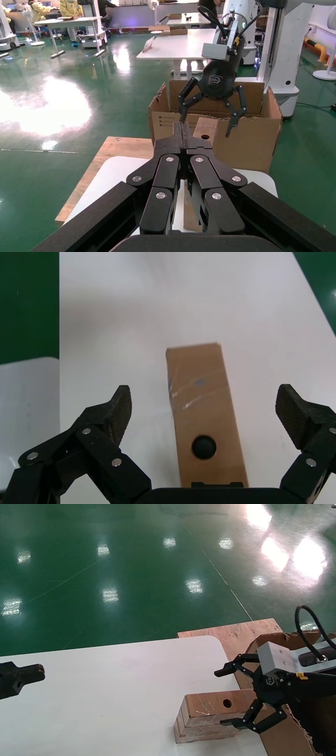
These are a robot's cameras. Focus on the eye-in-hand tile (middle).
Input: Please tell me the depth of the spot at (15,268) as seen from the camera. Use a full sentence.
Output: From where the picture was taken, the spot at (15,268) is about 70.8 cm away.
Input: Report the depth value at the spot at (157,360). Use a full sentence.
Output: Relative to the camera, the spot at (157,360) sits at a depth of 45.5 cm.
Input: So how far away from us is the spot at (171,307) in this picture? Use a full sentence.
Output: The depth of the spot at (171,307) is 49.6 cm.
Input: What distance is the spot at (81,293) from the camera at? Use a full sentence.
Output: Along the camera's viewing axis, the spot at (81,293) is 53.3 cm out.
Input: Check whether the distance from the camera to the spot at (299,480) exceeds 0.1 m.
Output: No
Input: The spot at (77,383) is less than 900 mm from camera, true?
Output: Yes
